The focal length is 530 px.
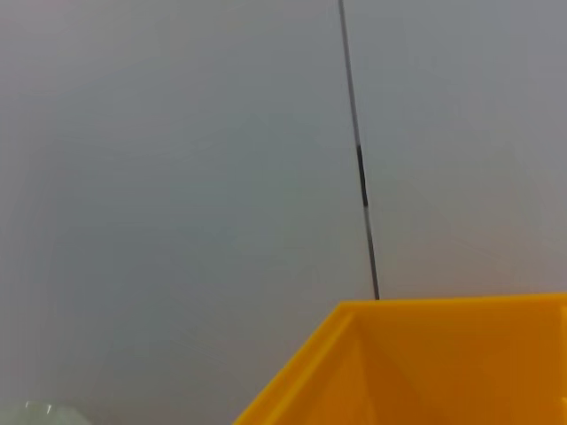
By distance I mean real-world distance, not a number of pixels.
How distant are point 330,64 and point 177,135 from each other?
0.12 metres

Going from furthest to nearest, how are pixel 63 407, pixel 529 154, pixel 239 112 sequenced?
pixel 63 407 → pixel 239 112 → pixel 529 154

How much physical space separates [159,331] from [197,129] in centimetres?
16.2

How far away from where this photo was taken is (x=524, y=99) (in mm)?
334

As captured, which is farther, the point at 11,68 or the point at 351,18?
the point at 11,68

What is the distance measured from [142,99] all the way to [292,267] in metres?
0.17

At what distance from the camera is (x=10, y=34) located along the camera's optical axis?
0.43 m

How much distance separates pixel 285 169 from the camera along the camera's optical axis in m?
0.38

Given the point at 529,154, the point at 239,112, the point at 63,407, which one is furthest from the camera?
the point at 63,407

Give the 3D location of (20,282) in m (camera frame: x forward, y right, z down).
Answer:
(0.457, -0.227, 0.058)

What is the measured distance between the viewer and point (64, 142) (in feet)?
1.41

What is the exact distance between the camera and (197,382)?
0.42 metres

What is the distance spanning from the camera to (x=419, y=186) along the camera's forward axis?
357mm

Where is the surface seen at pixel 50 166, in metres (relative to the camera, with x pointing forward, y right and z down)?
(0.435, -0.192, -0.038)

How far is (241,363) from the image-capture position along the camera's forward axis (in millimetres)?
409

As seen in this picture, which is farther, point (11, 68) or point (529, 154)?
point (11, 68)

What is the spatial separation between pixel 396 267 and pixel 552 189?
10.9 cm

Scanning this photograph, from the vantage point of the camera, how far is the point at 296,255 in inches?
15.22

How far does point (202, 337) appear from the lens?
0.42 metres

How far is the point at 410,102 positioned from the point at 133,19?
212 mm

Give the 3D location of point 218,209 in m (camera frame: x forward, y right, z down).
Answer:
(0.399, -0.053, -0.003)

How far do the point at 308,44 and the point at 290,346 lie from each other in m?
0.22

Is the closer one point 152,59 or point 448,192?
point 448,192
